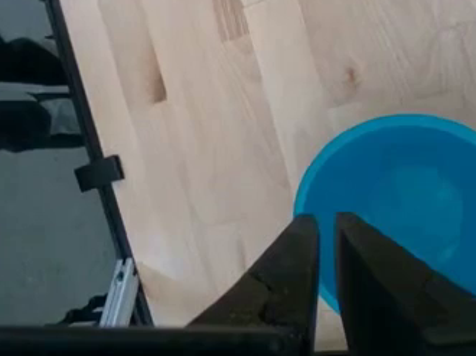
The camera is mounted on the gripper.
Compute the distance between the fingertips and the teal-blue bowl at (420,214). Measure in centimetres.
Approximately 26.0 cm.
